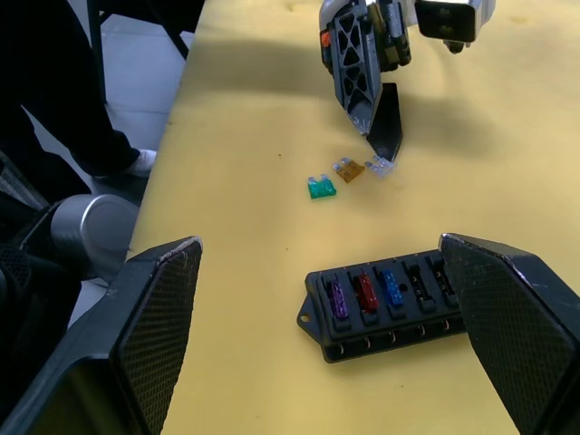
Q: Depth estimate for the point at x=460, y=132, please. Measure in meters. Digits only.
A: 0.287
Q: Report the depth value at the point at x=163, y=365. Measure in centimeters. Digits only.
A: 7.2
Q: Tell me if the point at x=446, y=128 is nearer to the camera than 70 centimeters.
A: Yes
